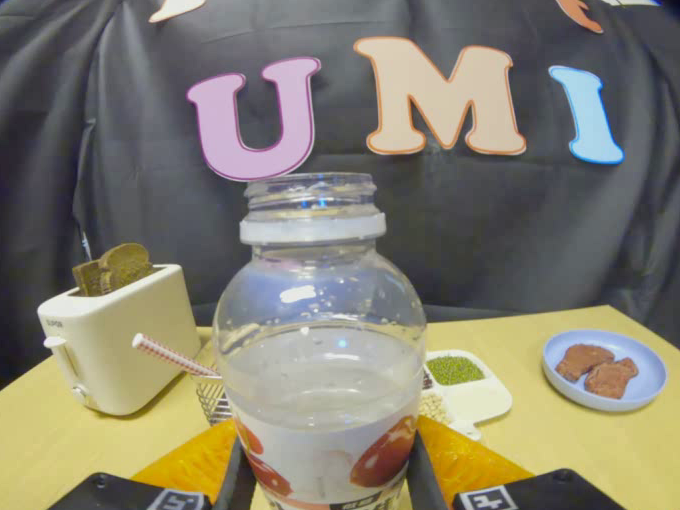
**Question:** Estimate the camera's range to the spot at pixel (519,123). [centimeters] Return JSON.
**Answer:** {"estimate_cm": 57.0}

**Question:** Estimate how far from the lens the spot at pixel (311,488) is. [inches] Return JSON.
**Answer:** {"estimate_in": 3.2}

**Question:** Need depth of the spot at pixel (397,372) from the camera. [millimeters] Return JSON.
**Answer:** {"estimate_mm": 84}

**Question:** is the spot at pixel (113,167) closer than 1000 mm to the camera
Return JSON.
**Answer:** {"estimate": true}

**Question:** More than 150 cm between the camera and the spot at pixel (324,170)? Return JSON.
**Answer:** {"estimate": false}

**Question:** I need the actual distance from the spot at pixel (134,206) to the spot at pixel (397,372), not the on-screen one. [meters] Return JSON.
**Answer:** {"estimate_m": 0.833}

